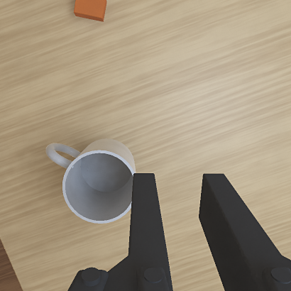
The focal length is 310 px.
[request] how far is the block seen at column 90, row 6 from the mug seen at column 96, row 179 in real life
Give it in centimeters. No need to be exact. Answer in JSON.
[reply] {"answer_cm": 23}
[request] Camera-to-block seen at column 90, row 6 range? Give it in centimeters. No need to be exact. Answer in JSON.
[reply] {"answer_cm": 39}
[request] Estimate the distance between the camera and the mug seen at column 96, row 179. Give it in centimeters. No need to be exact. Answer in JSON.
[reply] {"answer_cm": 43}
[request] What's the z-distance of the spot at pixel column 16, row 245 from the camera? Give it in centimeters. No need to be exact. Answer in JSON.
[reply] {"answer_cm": 44}
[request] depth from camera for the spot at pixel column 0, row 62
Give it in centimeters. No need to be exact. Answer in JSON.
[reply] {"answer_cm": 41}
